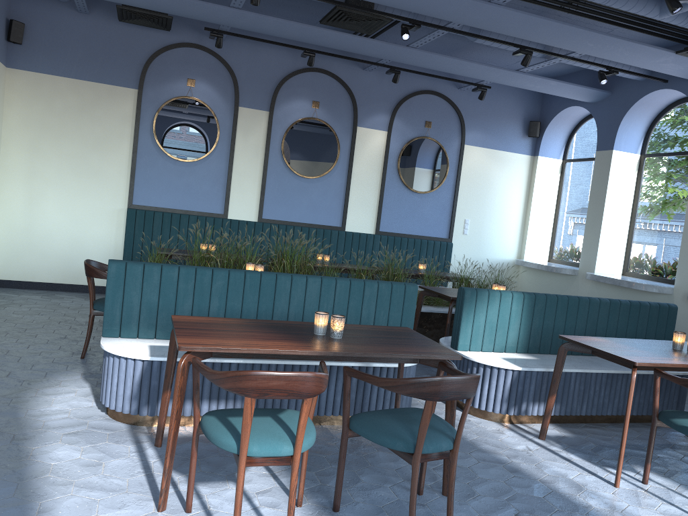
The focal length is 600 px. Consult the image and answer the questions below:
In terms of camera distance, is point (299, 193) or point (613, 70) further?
point (299, 193)

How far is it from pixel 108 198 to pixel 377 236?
376 cm

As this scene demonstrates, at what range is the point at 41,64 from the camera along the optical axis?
7290mm

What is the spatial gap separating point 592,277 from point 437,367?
5386mm

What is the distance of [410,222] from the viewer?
9.09 meters

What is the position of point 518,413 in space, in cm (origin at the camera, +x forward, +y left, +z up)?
(443, -130, -116)

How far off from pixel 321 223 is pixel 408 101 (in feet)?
7.37

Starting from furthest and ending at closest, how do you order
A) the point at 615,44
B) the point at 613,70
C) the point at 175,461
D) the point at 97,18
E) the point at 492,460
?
the point at 97,18 > the point at 613,70 > the point at 615,44 > the point at 492,460 > the point at 175,461

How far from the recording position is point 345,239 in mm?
8723

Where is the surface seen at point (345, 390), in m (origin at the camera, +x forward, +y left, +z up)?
(2.79, -0.01, -0.62)

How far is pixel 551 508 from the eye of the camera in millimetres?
3164

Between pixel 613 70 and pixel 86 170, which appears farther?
pixel 86 170

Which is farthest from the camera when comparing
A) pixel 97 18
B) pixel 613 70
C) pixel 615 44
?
pixel 97 18

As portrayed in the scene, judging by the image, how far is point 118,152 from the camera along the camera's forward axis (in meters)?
7.68

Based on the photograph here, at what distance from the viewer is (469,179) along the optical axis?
9.33 meters

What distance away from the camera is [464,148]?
925 cm

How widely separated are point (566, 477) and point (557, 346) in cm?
157

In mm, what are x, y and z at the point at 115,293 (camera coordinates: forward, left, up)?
(3821, 1463, -226)

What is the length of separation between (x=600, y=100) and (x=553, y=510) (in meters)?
6.74

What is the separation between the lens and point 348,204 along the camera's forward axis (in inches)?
344

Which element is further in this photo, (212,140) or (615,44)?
(212,140)

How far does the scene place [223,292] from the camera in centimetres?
404

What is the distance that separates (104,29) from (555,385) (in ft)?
22.1
